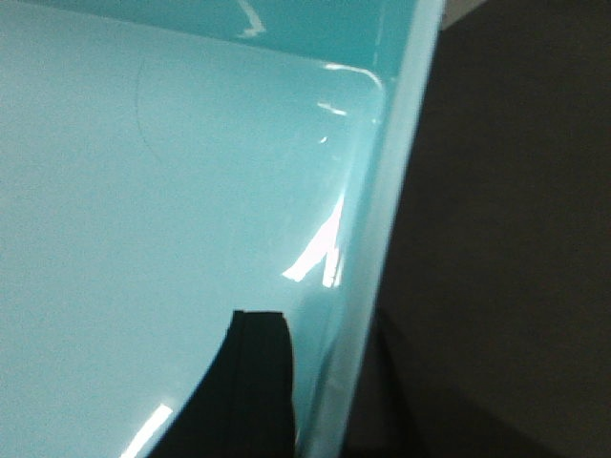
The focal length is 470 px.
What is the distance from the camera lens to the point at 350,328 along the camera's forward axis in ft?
0.428

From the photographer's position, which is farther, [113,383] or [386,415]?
[113,383]

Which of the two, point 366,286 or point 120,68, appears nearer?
point 366,286

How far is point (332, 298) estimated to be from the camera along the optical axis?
0.176 meters

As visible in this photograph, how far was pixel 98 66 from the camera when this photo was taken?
19.4 centimetres

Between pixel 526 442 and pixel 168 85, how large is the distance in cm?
17.3

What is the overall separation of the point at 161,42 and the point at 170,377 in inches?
5.23

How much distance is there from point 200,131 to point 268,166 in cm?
3.1

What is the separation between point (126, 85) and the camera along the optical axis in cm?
19.2

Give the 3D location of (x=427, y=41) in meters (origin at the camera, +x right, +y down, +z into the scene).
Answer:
(0.034, -0.048, 0.131)

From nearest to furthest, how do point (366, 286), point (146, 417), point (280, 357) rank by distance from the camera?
point (280, 357) → point (366, 286) → point (146, 417)

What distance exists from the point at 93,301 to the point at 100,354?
2.0 cm

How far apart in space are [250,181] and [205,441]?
130 millimetres

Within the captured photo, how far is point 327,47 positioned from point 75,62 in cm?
10.4

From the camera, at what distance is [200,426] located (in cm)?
6.9

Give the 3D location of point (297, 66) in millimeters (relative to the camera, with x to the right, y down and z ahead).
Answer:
(-3, -60, 192)

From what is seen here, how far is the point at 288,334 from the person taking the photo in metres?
0.096

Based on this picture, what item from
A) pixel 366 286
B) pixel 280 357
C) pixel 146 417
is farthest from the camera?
pixel 146 417

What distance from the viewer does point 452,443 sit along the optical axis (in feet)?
0.214

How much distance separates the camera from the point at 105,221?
0.186m

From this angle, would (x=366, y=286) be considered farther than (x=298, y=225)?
No

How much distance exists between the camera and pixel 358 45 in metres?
0.177

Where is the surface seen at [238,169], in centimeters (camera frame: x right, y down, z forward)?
(-2.6, -1.8, 18.8)
